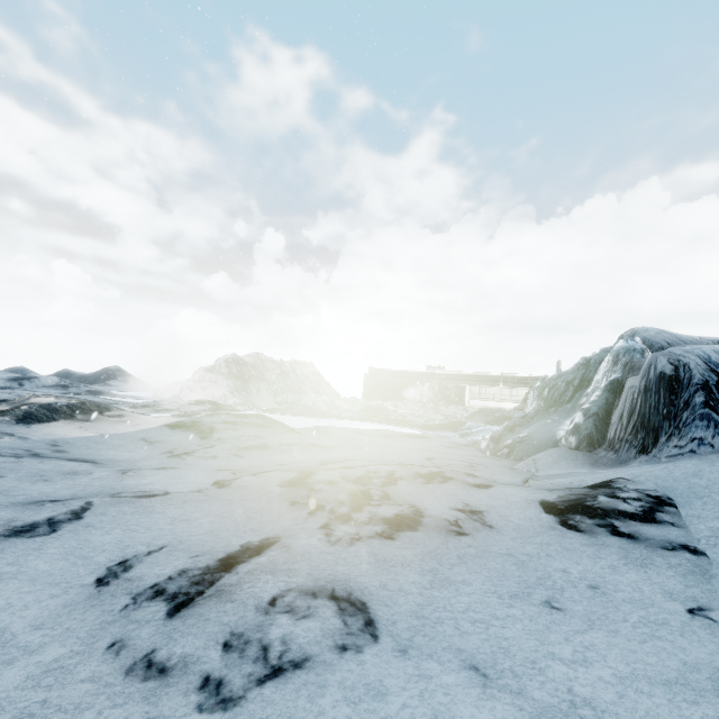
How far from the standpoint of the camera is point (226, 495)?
5.49 meters

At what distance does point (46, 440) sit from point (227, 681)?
10136mm

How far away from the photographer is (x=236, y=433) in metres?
12.0

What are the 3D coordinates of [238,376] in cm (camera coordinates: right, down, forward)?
(-1181, 170, 3516)

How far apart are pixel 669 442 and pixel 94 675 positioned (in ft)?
31.1

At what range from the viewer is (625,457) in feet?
27.2

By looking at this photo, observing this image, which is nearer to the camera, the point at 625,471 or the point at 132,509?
the point at 132,509

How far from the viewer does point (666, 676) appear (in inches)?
90.4

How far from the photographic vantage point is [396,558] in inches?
144

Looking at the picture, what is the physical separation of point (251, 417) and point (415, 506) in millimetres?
11413

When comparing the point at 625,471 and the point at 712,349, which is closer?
the point at 625,471

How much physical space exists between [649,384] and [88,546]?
1062cm

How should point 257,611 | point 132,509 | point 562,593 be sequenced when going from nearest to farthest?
point 257,611 → point 562,593 → point 132,509

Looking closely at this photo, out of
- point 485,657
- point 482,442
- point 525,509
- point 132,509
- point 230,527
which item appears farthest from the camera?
point 482,442

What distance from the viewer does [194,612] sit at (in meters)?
2.62

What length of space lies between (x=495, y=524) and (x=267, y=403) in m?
32.9

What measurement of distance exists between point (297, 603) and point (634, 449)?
864cm

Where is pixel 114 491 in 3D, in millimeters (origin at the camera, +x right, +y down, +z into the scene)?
(-3654, 1965, 5352)

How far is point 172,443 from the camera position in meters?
10.5

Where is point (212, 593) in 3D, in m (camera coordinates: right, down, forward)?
(-1.16, 1.86, 2.86)

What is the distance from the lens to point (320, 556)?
3527mm

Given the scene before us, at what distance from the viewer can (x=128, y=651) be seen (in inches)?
89.5

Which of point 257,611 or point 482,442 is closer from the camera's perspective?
point 257,611
